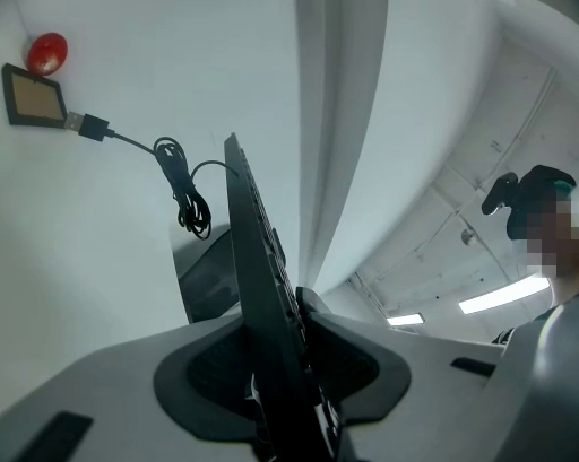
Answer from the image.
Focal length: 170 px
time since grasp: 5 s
How far are the keyboard at <259, 284> and the spot at <345, 102> from each other? Tell me briefly. -> roughly 457 millimeters
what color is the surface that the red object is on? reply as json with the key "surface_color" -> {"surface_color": "white"}
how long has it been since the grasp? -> 5 s
Depth reading at the keyboard at <259, 284>? Answer in a sentence. -> It's about 102 millimeters away.
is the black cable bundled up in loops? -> yes, it's bundled
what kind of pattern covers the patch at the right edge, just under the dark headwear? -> blocky pixelated squares
